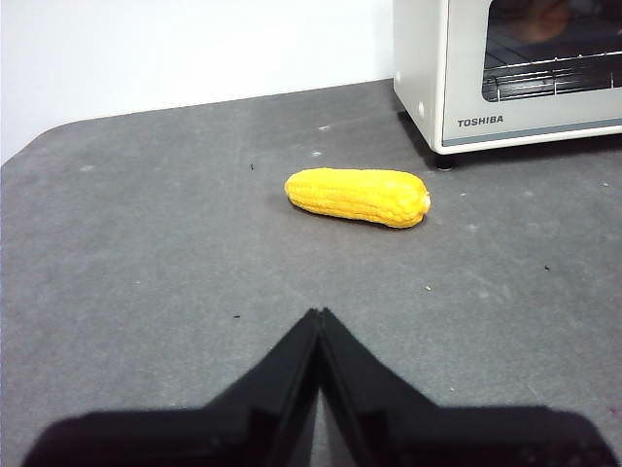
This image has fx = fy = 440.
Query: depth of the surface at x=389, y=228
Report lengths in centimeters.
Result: Approximately 37.4 cm
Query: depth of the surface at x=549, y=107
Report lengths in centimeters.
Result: Approximately 39.7 cm
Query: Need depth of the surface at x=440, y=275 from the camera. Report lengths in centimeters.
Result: Approximately 31.7 cm
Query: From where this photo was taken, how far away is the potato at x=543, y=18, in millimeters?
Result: Approximately 354 mm
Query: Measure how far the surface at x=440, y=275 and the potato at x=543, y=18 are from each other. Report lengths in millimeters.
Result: Approximately 225 mm
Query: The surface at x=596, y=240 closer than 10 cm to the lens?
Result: No
